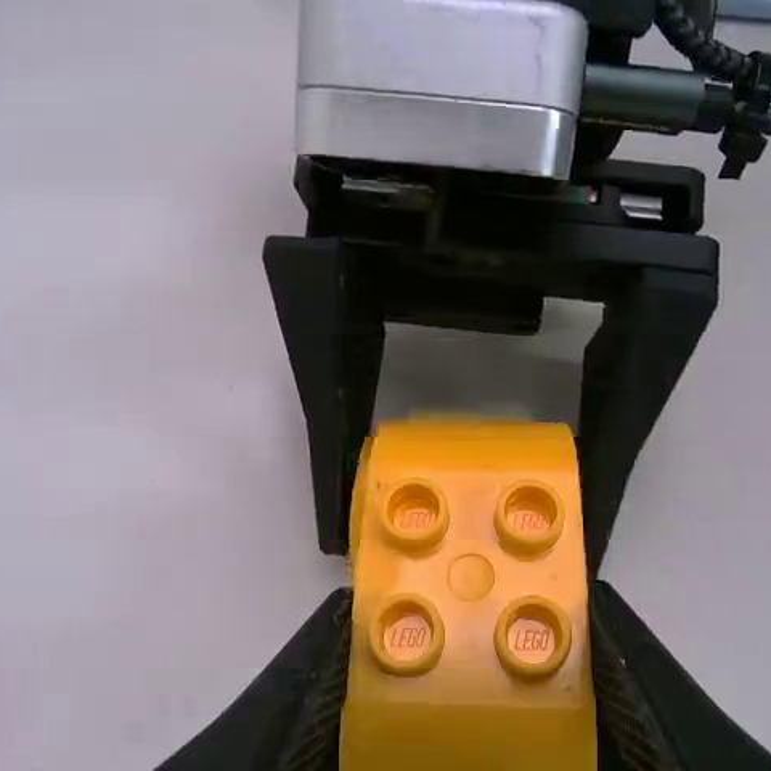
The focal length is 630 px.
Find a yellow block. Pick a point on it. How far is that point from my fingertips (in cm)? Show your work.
Where the fingertips would meet: pixel (471, 619), depth ≈ 9.5 cm
Yellow block: pixel (471, 553), depth ≈ 8.8 cm
Ahead = object depth − fingertip depth = 8.8 − 9.5 = -0.7 cm
Right of the fingertips ≈ 0.0 cm
Down from the fingertips ≈ -1.2 cm
Total distance = √(ahead² + right² + down²) = √((-0.7)² + 0.0² + (-1.2)²) = 1.4 cm
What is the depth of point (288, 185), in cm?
28.3
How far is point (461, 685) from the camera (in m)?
0.079
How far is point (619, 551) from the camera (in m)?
0.181
